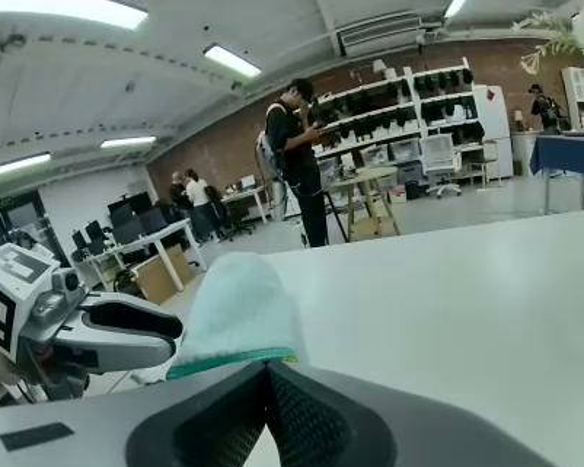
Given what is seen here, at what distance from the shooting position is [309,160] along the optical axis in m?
1.761

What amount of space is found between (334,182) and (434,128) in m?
2.603

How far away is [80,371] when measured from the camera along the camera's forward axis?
0.400 ft

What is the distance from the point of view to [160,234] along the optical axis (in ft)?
7.476

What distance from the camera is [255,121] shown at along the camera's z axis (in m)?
4.273

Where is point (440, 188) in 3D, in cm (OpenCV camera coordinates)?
(222.5, -70.1, 304.4)

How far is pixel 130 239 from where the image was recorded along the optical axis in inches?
92.22

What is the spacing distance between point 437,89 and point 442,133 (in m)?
0.680

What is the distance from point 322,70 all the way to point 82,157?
491.4 cm

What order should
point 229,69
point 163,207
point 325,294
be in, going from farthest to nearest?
point 229,69, point 163,207, point 325,294

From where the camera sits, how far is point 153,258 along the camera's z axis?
2243 mm

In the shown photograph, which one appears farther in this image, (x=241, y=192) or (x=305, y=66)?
(x=241, y=192)

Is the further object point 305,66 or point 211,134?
point 211,134

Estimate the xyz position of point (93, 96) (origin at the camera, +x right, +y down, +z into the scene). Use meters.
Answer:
(-2.634, -1.984, 2.111)

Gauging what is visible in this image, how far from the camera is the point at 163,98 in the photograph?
323.3cm

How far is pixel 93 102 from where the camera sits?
7.318 feet

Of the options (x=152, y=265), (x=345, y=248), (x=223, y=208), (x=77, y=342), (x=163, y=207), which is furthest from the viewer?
(x=223, y=208)

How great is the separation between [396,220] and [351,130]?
173.6cm

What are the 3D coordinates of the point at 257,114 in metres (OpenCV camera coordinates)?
(-0.663, -2.439, 4.220)

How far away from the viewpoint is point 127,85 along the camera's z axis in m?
2.328

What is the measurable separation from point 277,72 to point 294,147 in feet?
10.553

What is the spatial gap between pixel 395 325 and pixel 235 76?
15.069 ft

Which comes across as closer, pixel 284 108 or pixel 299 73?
pixel 284 108
